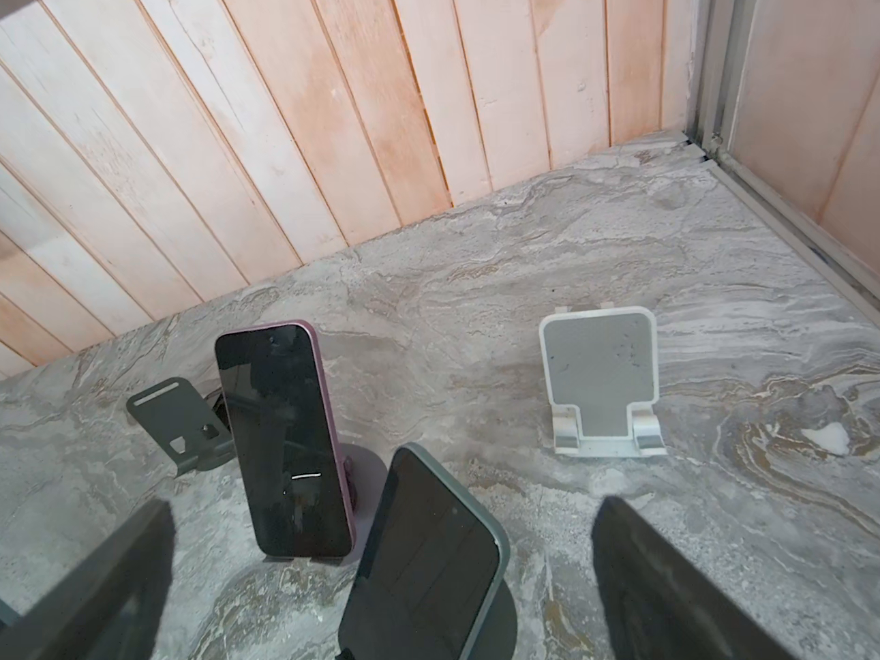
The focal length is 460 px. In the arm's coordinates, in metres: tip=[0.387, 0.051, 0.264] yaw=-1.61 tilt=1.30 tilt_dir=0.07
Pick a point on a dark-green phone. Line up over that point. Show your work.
Dark-green phone: at (425, 569)
Going straight down, the gripper lands: below the picture
Offset right in the picture ≈ -0.036 m
Offset up in the picture ≈ 0.034 m
Picture right, in the arm's axes = (cos(yaw), sin(yaw)) = (cos(-1.61), sin(-1.61)) = (-0.039, -0.999)
Picture up, in the arm's axes = (-sin(yaw), cos(yaw)) = (0.999, -0.039)
Move = offset right × picture right + offset up × picture up = -0.036 × (-0.039, -0.999) + 0.034 × (0.999, -0.039) = (0.035, 0.035) m
Goal = tip + move = (0.387, 0.051) + (0.035, 0.035) = (0.422, 0.086) m
Distance to move = √(0.035² + 0.035²) = 0.049 m
Already lined up (within 0.02 m)? 0.049 ≥ 0.02, so no
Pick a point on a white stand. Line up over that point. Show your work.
White stand: at (601, 386)
Going straight down, the gripper lands: below the picture
Offset right in the picture ≈ 0.079 m
Offset up in the picture ≈ 0.127 m
Picture right, in the arm's axes = (cos(yaw), sin(yaw)) = (cos(-1.61), sin(-1.61)) = (-0.039, -0.999)
Picture up, in the arm's axes = (-sin(yaw), cos(yaw)) = (0.999, -0.039)
Move = offset right × picture right + offset up × picture up = 0.079 × (-0.039, -0.999) + 0.127 × (0.999, -0.039) = (0.124, -0.084) m
Goal = tip + move = (0.387, 0.051) + (0.124, -0.084) = (0.511, -0.033) m
Distance to move = √(0.124² + (-0.084)²) = 0.150 m
Already lined up (within 0.02 m)? 0.150 ≥ 0.02, so no
